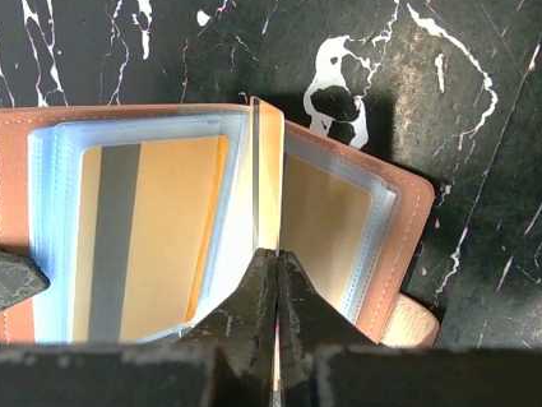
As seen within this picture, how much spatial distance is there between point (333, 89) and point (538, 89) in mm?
61

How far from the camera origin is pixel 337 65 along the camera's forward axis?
159mm

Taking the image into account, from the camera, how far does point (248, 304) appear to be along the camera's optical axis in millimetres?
101

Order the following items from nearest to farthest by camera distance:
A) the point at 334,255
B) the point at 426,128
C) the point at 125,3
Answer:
the point at 426,128
the point at 334,255
the point at 125,3

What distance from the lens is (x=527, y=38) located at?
127 mm

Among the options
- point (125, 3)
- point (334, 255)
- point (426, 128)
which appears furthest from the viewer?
point (125, 3)

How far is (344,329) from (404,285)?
0.280 feet

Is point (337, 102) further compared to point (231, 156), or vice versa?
point (231, 156)

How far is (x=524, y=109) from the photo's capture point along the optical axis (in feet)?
0.432

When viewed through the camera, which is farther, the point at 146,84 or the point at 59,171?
the point at 146,84

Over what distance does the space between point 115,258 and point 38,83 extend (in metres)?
0.131

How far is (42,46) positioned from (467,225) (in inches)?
8.34

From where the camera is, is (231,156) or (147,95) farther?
(147,95)

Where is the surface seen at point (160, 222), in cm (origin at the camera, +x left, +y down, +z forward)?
(3.9, 0.7, 17.6)

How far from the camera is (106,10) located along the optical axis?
212mm

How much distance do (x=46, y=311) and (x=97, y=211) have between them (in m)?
0.042

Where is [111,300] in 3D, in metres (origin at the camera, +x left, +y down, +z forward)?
(0.056, 0.034, 0.178)

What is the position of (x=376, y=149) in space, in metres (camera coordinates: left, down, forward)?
(-0.034, -0.017, 0.160)

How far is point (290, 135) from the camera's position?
0.170 meters

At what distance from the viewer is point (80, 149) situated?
0.150m

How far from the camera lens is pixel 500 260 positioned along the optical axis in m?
0.146

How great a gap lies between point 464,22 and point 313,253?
88mm

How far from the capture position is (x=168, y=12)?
193mm
